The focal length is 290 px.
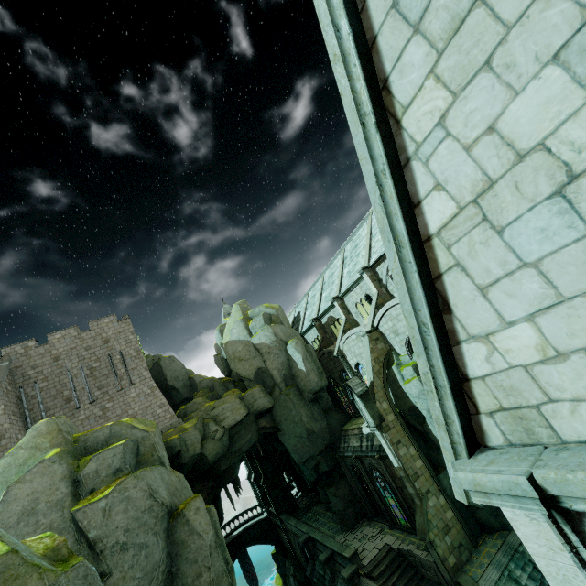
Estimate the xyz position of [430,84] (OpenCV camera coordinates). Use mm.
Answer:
(1099, -1661, 2336)

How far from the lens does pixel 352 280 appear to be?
2969cm

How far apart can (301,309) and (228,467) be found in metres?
25.6

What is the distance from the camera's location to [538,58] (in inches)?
70.8

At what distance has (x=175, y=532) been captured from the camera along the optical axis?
46.0 feet

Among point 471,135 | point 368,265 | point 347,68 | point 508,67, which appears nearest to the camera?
point 508,67

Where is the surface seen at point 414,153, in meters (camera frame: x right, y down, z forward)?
(1.09, -1.25, 2.62)

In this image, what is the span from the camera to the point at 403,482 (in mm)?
20672

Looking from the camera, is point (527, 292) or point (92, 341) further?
point (92, 341)

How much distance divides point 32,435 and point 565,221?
22.0 meters

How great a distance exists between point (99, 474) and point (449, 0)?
1960cm

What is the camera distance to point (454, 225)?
8.27 ft

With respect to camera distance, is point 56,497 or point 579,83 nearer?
point 579,83

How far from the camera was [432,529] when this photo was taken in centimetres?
1808

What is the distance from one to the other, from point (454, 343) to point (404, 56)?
259 centimetres

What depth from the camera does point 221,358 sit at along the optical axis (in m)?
40.4

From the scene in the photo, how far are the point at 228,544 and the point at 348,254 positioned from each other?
40.4 metres

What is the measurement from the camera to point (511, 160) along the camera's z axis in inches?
81.4

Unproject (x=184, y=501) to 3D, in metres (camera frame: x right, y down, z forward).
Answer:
(-5.58, 10.71, 15.06)

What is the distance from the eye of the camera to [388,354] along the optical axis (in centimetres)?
2300

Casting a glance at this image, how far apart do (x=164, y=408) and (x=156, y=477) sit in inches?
472

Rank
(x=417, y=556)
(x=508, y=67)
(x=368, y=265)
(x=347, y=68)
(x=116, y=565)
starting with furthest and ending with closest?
1. (x=368, y=265)
2. (x=417, y=556)
3. (x=116, y=565)
4. (x=347, y=68)
5. (x=508, y=67)

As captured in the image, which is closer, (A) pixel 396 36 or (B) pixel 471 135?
(B) pixel 471 135
